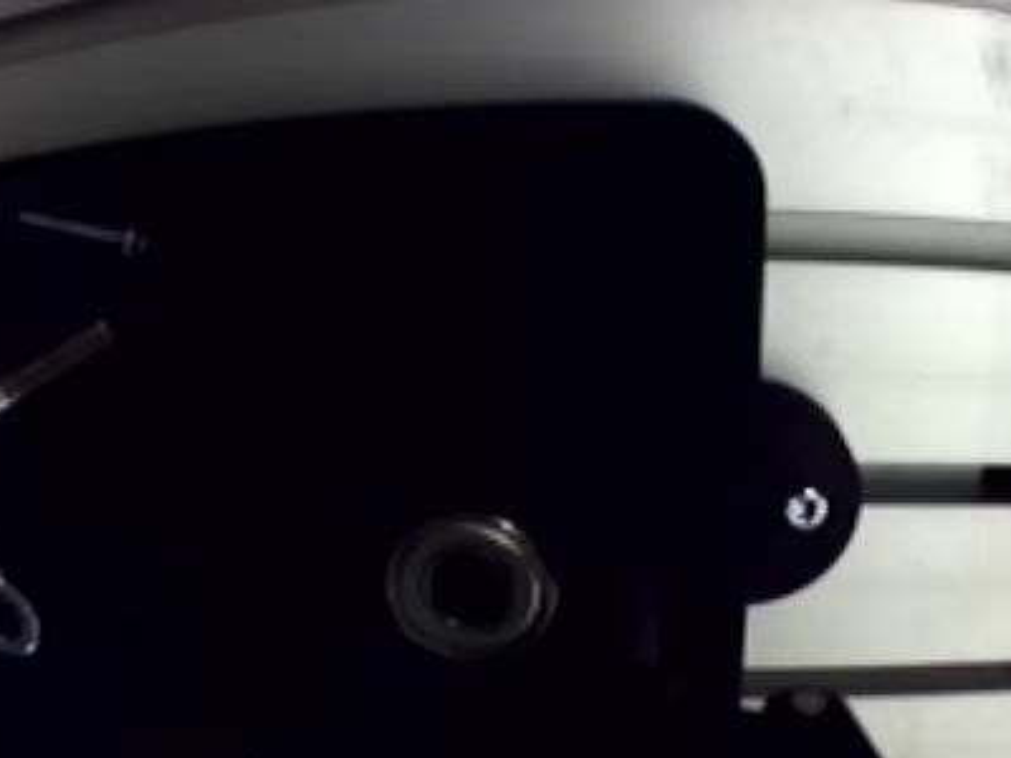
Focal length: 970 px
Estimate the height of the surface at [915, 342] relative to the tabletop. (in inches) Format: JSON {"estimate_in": 0.0}
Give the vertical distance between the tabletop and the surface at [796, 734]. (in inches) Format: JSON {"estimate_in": 3.1}
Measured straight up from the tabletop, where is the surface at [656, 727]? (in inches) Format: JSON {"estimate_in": 2.9}
